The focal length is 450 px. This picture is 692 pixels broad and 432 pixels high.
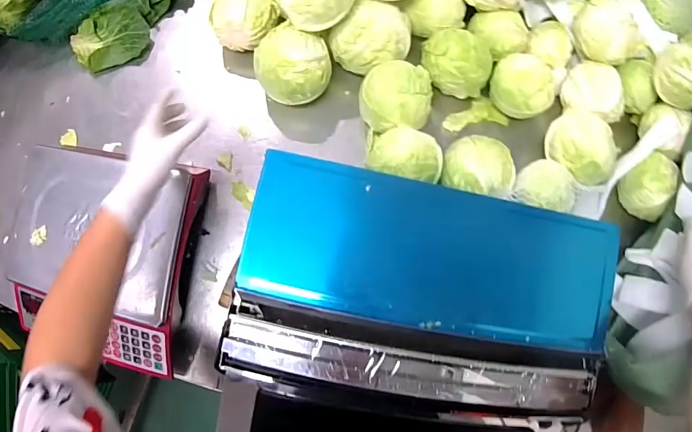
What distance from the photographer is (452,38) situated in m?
0.665

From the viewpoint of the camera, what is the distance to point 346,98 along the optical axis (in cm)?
74.4

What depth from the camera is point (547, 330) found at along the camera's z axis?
519 millimetres

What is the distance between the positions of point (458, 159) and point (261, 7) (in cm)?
39.9

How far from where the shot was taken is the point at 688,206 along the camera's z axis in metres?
0.560

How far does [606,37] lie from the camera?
631 millimetres

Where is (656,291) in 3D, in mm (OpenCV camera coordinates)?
(476, 125, 567)

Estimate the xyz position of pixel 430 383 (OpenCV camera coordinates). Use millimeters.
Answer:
(100, 202, 509)

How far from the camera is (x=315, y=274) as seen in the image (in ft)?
1.727

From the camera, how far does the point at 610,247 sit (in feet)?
1.703

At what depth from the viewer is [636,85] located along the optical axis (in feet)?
2.244

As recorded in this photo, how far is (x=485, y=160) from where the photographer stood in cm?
61.5

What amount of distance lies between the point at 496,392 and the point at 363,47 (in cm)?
52.7

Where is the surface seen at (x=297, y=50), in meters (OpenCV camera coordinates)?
(-0.074, -0.243, 0.630)

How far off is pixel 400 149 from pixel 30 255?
586 mm

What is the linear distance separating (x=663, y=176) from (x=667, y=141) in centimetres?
7.8
